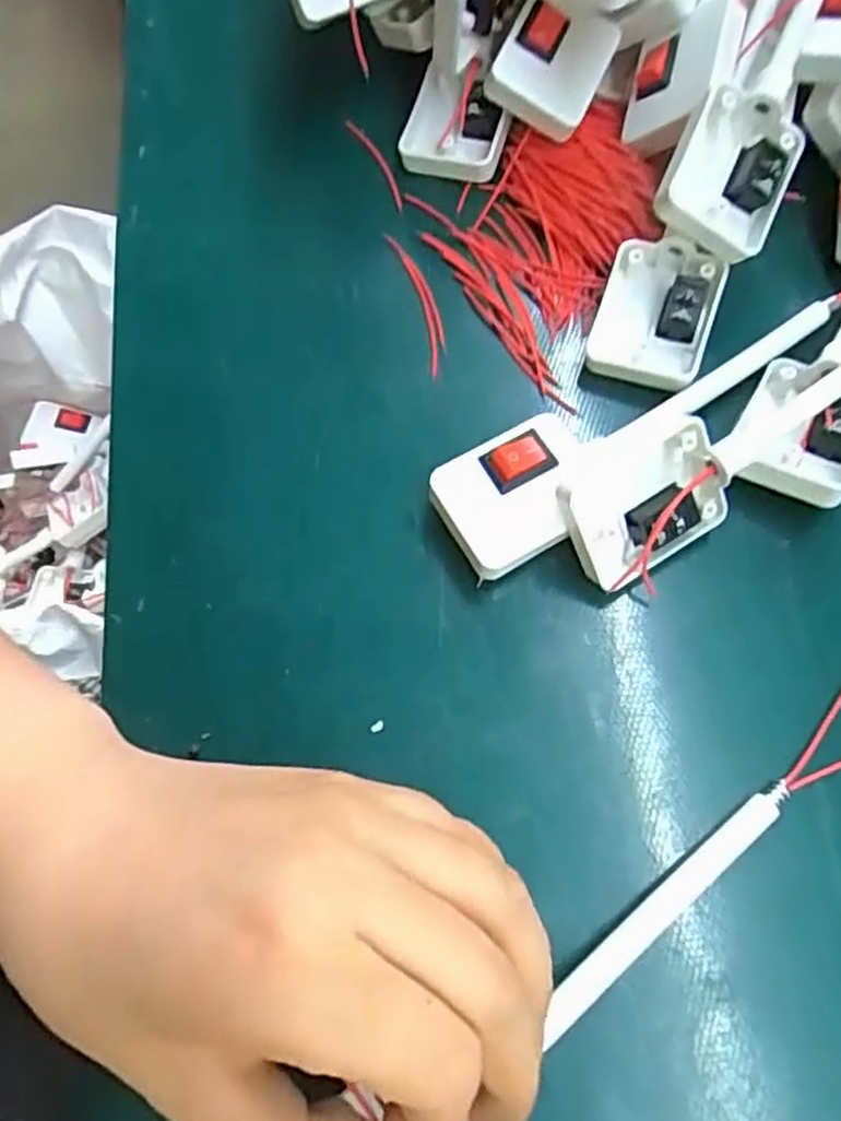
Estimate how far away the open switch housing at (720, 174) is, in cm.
26.3
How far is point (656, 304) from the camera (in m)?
0.263
